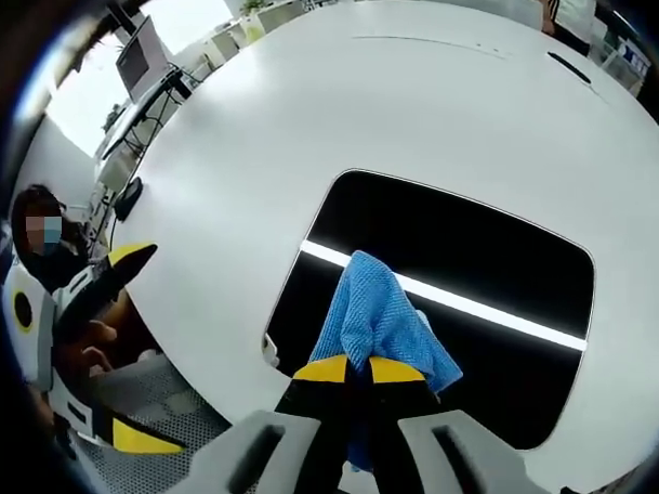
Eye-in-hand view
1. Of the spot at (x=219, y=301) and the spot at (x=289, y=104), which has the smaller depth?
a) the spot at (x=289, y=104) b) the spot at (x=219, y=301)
b) the spot at (x=219, y=301)
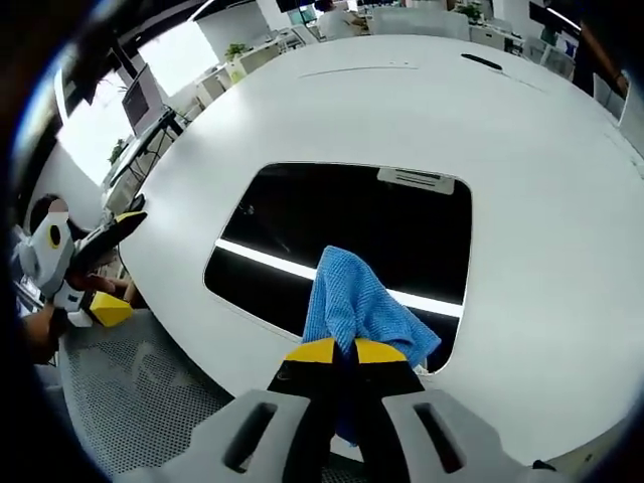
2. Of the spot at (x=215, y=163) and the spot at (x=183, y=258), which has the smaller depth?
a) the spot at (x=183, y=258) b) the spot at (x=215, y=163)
a) the spot at (x=183, y=258)
